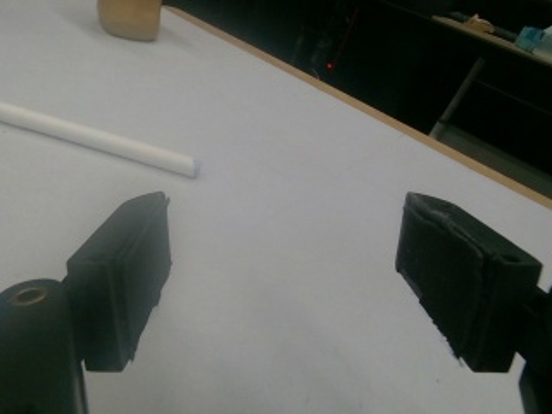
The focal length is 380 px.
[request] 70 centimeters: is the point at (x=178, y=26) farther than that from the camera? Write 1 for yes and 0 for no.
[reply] 0
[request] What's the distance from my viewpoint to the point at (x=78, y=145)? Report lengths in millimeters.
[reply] Approx. 239 millimeters
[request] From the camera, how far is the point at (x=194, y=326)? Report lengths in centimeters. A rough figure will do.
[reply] Approx. 16 centimeters
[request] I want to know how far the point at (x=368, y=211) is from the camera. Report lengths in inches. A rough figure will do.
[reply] Approx. 11 inches
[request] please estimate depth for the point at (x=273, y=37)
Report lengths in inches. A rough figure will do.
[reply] Approx. 61 inches
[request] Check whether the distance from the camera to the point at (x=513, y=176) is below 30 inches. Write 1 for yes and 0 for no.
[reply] 0
